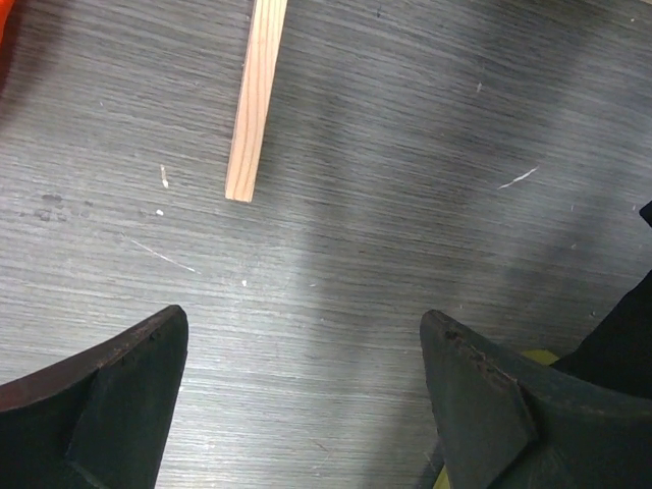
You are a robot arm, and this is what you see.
If you stretched a string from the surface at (154,336) straight to the surface at (48,321), how long would it be? (Unit: centimetres) Return JSON. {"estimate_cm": 14.2}
Farther one, the surface at (154,336) or the surface at (289,173)? Return JSON. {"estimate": "surface at (289,173)"}
Estimate the distance from the camera to the surface at (246,317). (Unit: centimetres) Return JSON. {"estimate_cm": 23.9}
Estimate the true distance between the surface at (263,197) and the surface at (289,173). (Unit: centimetres) Return JSON. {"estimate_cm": 1.8}
please estimate depth for the surface at (48,321)
(Unit: centimetres) Return JSON. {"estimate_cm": 21.6}
If I'm looking through this camera, how far away is the surface at (263,197)? (Unit: centimetres) Return JSON. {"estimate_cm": 21.9}
In this picture, how far from the camera is the surface at (554,74)? (Unit: centimetres) Return JSON. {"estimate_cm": 23.1}
